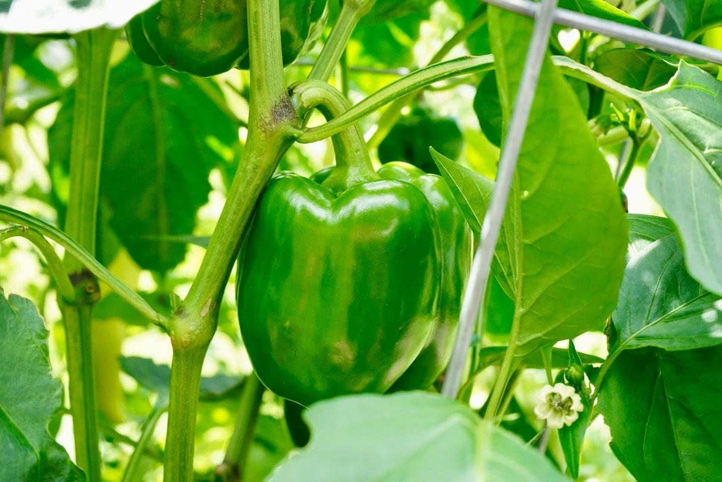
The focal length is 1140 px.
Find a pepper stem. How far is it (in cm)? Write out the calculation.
Location: (340, 141)
Opposite edges: (309, 80), (360, 183)
Apparent size = sqrt((360 - 309)^2 + (183 - 80)^2) = 115 px
Physical size ≈ 4.9 cm
Distance = focal length * physical size / apparent size = 1140 * 4.9 / 115 = 48.6 cm
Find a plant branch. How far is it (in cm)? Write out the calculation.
Location: (397, 93)
Opposite edges: (296, 138), (491, 55)
Apparent size = sqrt((491 - 296)^2 + (138 - 55)^2) = 212 px
Physical size ≈ 7.9 cm
Distance = focal length * physical size / apparent size = 1140 * 7.9 / 212 = 42.5 cm
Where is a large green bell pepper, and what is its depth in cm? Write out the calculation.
Location: (337, 286)
Opposite edges: (296, 401), (378, 180)
Apparent size = sqrt((378 - 296)^2 + (401 - 180)^2) = 236 px
Physical size ≈ 9.5 cm
Distance = focal length * physical size / apparent size = 1140 * 9.5 / 236 = 45.9 cm
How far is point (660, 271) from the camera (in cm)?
46.0
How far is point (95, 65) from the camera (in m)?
0.525
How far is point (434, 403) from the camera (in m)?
0.339
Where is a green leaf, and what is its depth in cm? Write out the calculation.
Location: (555, 206)
Opposite edges: (526, 18), (573, 337)
Apparent size = sqrt((573 - 526)^2 + (337 - 18)^2) = 322 px
Physical size ≈ 10.9 cm
Distance = focal length * physical size / apparent size = 1140 * 10.9 / 322 = 38.6 cm
